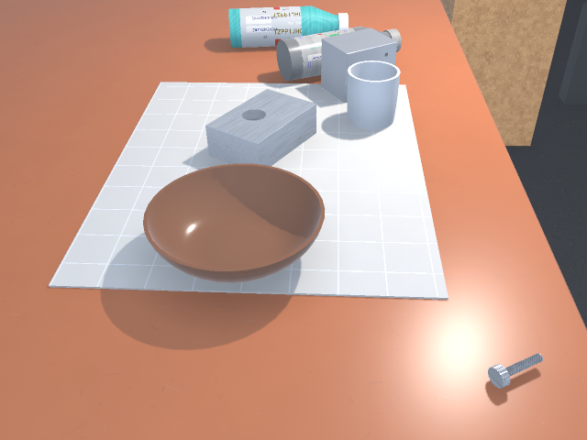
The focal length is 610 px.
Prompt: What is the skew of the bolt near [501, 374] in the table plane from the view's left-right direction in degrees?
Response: 26

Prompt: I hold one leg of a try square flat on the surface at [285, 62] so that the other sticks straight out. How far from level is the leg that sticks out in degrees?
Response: 0

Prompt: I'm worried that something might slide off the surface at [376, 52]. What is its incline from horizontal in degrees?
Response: 89

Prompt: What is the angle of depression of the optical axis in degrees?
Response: 37

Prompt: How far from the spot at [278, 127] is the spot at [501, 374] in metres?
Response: 0.320

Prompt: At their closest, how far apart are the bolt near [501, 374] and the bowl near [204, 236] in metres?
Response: 0.149

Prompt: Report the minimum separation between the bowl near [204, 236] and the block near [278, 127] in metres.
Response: 0.043

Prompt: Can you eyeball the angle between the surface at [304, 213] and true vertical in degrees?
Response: 39

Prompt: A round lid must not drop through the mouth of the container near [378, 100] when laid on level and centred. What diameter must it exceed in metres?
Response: 0.049

